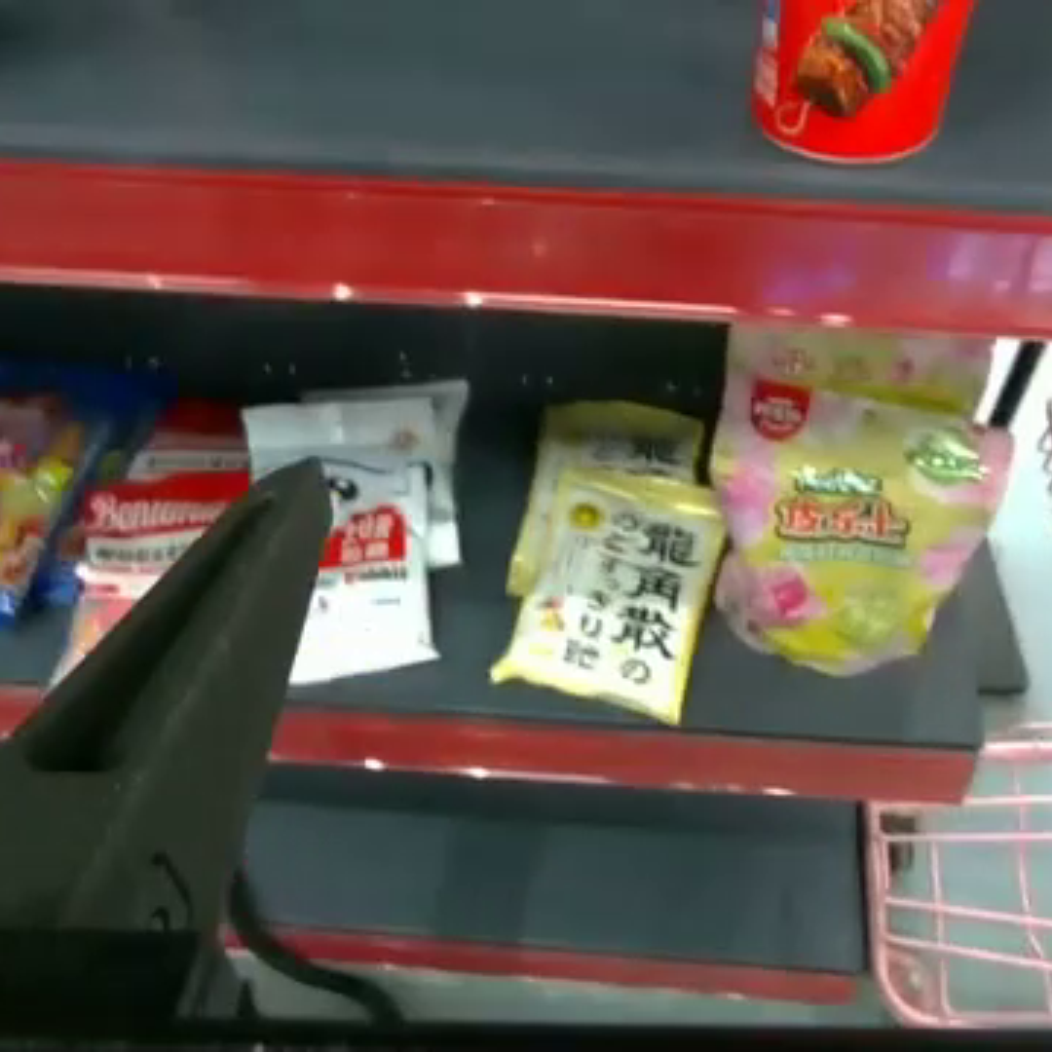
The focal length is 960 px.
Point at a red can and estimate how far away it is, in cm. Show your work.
Location: (851, 77)
Opposite edges: (755, 81), (951, 81)
Size in the image = 951 - 755 = 196 px
Real size: about 6.1 cm
Distance = focal length * real size / size in the image = 960 * 6.1 / 196 = 29.9 cm
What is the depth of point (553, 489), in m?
0.73
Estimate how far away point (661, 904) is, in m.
0.96
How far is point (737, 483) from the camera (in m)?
0.59
